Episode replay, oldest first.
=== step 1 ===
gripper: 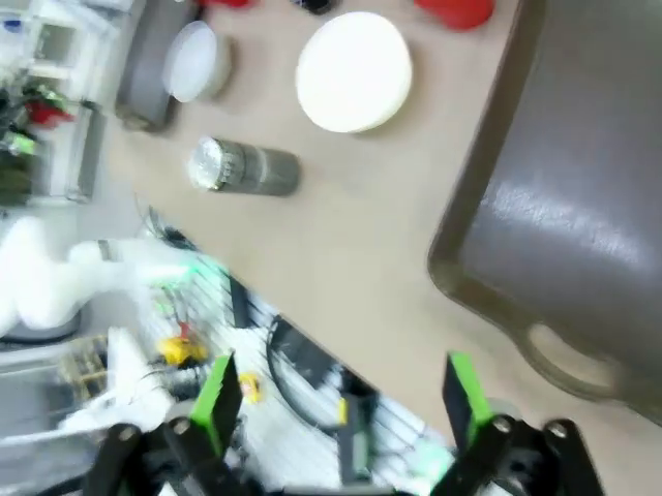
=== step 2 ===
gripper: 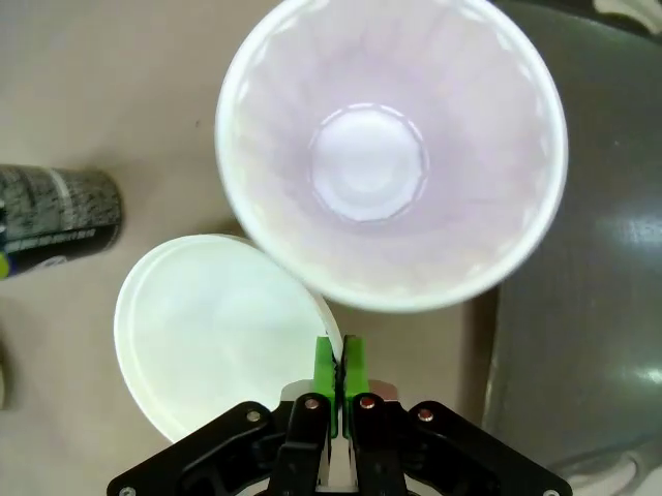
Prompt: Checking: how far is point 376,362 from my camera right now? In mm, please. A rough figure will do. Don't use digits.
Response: Two hundred fifteen millimetres

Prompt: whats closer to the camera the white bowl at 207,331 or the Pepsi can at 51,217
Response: The Pepsi can

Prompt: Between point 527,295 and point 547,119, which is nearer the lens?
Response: Point 547,119

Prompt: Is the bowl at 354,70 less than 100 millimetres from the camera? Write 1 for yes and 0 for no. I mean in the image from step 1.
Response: 0

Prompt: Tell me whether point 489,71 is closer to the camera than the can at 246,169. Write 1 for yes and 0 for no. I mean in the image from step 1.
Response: 1

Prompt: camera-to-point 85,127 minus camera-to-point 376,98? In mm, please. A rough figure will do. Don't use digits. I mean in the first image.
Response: Two thousand nine hundred sixty-one millimetres

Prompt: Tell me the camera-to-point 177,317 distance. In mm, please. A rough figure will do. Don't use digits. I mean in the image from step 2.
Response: One hundred seventy-seven millimetres

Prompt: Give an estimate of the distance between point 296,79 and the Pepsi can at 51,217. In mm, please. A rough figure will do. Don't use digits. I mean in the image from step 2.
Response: One hundred nineteen millimetres

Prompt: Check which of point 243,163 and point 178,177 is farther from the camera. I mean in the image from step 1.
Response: Point 178,177

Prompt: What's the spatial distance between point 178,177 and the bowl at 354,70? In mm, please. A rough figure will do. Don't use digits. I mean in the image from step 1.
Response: Three hundred seventy-six millimetres

